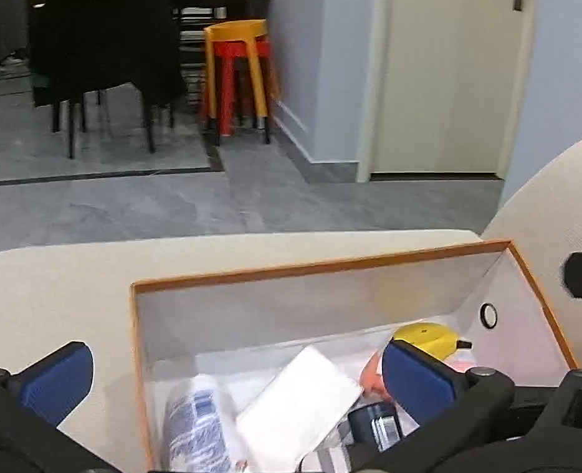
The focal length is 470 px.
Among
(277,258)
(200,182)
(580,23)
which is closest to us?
(277,258)

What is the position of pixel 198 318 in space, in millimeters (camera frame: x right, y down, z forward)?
(-63, 56, 316)

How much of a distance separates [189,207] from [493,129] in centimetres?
146.3

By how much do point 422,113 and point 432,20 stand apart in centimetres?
40.4

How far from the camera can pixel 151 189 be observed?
1.729 m

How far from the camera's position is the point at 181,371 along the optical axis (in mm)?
348

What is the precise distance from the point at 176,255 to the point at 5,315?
0.604ft

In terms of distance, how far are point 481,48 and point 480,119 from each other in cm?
33.3

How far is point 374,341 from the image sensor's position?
0.389m

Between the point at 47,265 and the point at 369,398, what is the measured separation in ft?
1.082

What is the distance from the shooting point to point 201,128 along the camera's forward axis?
2.410 m

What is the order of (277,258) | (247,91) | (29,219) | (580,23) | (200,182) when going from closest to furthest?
(277,258) < (580,23) < (29,219) < (200,182) < (247,91)

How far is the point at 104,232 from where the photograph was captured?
1438 millimetres

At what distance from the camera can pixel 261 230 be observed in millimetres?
1543

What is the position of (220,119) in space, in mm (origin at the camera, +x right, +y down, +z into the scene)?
(-332, -566, 2199)

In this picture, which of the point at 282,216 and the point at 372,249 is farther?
the point at 282,216

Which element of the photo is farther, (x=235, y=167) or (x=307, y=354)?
(x=235, y=167)

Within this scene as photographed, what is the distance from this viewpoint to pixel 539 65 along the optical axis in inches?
29.95

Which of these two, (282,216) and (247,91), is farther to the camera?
(247,91)

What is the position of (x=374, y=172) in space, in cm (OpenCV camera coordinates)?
(36.8, -28.0, 203.2)

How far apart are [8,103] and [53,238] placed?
2.144 m

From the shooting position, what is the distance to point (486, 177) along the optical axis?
216.6 centimetres

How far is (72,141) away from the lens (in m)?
1.942
